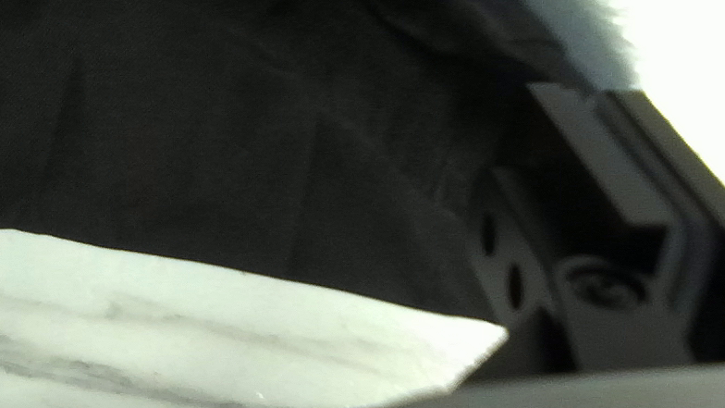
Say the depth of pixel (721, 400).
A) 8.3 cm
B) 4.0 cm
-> A
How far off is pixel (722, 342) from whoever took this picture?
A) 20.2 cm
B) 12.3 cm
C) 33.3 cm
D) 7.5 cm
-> B
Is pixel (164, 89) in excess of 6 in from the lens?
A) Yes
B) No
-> A
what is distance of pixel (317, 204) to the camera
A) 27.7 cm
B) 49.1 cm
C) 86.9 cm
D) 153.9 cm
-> A
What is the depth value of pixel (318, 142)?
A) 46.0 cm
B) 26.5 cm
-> B
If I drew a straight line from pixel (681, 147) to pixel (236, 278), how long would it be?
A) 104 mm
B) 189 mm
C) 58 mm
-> B
